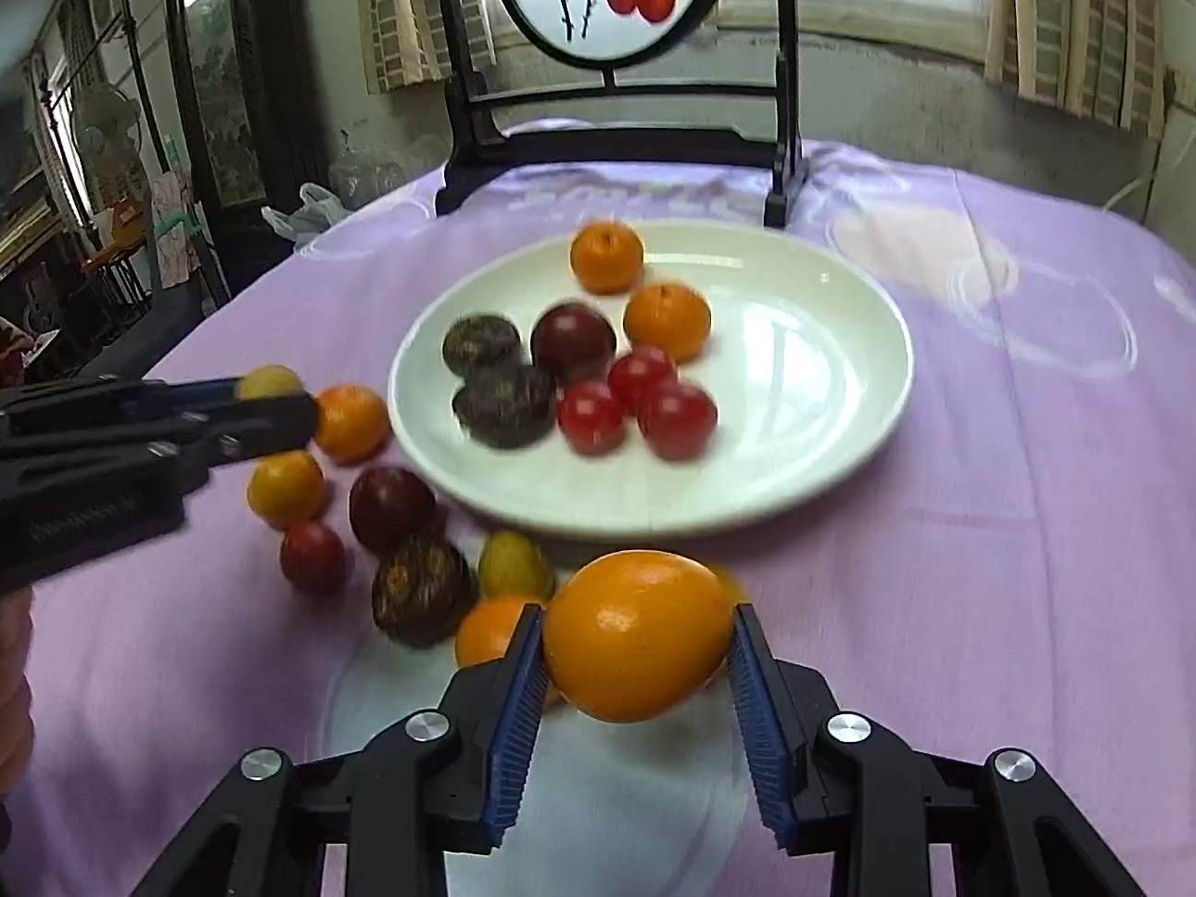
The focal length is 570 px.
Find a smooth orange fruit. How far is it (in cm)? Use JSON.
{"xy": [639, 623], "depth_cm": 10.0}
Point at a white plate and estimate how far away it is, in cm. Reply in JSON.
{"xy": [804, 364], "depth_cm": 27.8}
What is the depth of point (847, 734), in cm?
7.3
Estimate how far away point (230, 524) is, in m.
0.247
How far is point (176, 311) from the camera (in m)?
1.345
